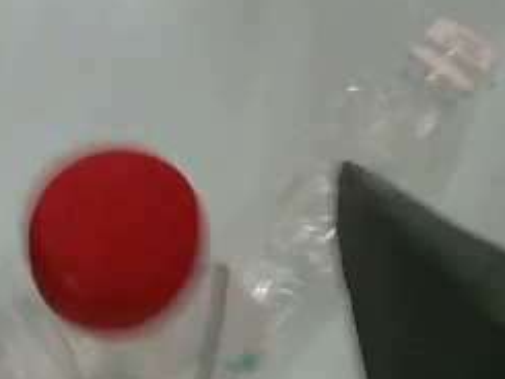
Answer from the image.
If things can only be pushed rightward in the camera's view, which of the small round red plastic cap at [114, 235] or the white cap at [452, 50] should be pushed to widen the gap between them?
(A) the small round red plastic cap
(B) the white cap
(B) the white cap

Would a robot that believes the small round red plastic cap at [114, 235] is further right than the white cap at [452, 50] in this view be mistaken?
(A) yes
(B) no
(A) yes

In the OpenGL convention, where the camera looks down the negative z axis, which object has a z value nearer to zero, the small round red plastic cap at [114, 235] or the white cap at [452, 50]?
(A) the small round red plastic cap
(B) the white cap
(A) the small round red plastic cap

